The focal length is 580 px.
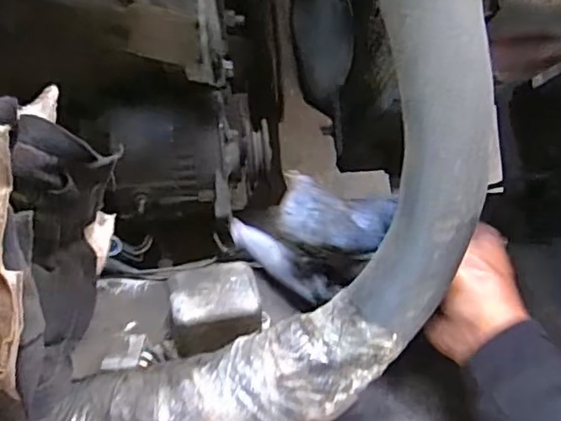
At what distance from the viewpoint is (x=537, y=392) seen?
330 mm

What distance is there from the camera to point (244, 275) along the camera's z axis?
438mm

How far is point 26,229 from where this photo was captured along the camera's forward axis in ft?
0.860

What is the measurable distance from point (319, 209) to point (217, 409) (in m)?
0.189

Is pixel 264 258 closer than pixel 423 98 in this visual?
No

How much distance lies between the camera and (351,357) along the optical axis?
33.8 centimetres

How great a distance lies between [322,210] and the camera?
0.466 m

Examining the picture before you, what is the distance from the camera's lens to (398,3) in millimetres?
306

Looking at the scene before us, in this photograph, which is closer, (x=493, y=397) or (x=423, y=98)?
(x=423, y=98)

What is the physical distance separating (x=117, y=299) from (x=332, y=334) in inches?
9.66

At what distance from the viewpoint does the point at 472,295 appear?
371 mm

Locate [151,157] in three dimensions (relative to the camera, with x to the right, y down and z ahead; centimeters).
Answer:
(-12.3, -4.8, 58.0)

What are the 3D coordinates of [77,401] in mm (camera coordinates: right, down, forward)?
(-122, 116, 351)

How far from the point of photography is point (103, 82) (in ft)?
2.495

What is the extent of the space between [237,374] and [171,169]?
0.937 ft

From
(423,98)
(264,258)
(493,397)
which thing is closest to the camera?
(423,98)

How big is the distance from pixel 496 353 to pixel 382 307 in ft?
0.288

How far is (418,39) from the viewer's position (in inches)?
11.99

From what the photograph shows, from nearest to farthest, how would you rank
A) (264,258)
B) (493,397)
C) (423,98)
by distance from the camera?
(423,98)
(493,397)
(264,258)

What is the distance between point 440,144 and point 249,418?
18.9 cm

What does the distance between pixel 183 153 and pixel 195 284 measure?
0.190 m

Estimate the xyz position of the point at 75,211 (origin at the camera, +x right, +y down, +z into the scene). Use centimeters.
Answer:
(-10.5, 0.2, 31.1)
